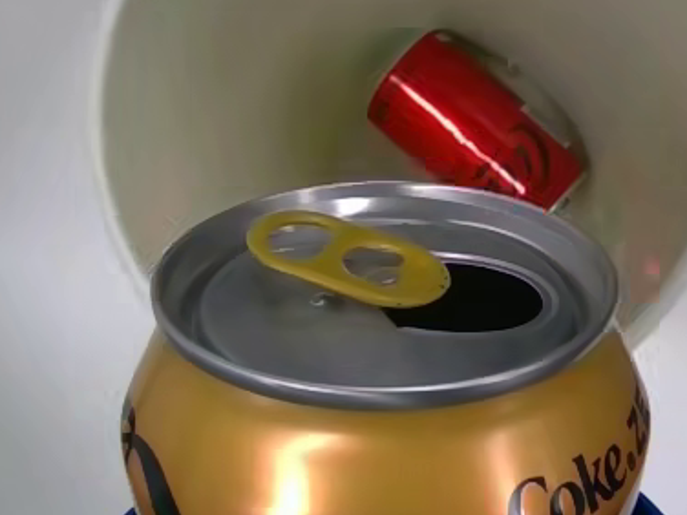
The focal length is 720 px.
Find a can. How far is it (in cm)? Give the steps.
Location: (455, 108)
Edges: (398, 60), (564, 204)
Size in the image = √((564 - 398)² + (204 - 60)²) = 220 px
Actual size ≈ 11.8 cm
Depth = focal length × actual size / size in the image = 720 × 11.8 / 220 = 38.6 cm
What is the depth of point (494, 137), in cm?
38.0
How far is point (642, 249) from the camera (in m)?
0.26
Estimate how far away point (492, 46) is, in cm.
40.1
